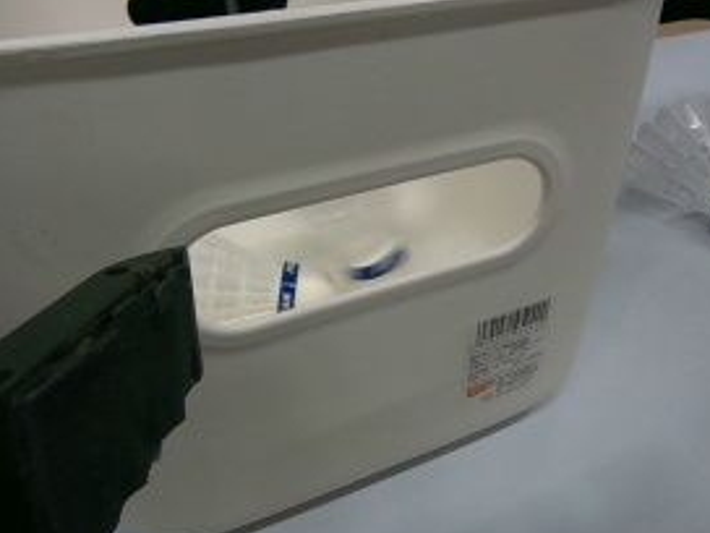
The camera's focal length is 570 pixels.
Q1. Depth comparison between point <445, 265> and the bin at <262, 105>: which is farther?
[1] point <445, 265>
[2] the bin at <262, 105>
A1. [1]

Q2. Verify: point <58, 103> has smaller depth from the camera than point <275, 356>.
[1] Yes
[2] No
A2. [1]

Q3. Along the viewing direction, how far away is point <105, 92>?
[1] 4.4 centimeters
[2] 9.3 centimeters
A3. [2]

